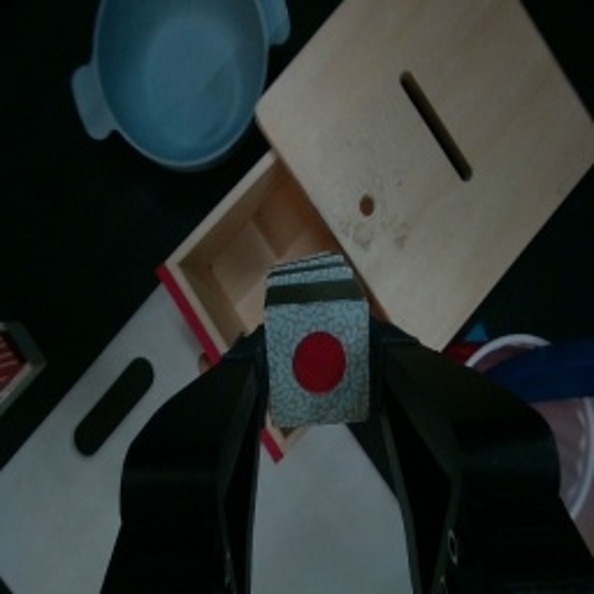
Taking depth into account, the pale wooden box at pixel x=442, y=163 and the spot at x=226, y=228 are 15 cm apart.
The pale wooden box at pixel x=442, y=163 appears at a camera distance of 22 cm.
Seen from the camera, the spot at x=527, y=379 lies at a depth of 22 cm.
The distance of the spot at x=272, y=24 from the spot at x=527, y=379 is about 28 cm.
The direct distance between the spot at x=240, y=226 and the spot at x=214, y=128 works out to 7 cm.
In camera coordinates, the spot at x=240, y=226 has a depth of 30 cm.
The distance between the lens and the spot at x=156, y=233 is 31 cm.
